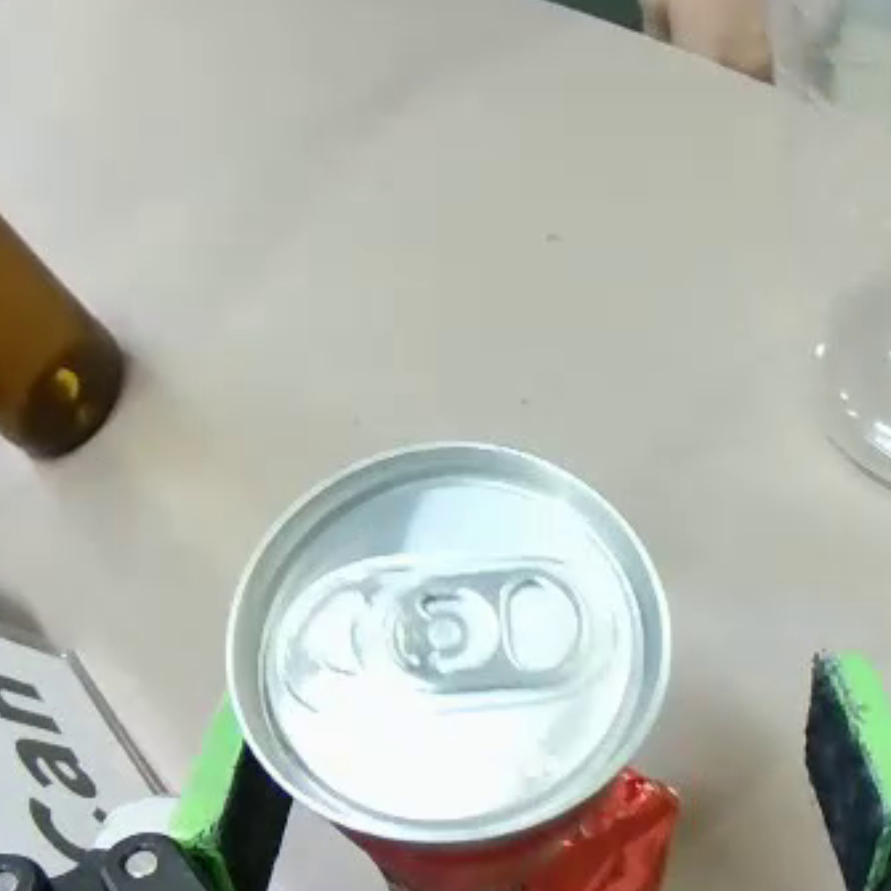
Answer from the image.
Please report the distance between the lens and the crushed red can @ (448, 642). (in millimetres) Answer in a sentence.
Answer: The z-distance from the camera to the crushed red can @ (448, 642) is 110 millimeters.
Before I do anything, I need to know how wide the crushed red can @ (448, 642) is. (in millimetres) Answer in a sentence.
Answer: Width-wise, the crushed red can @ (448, 642) comes in at 48 millimeters.
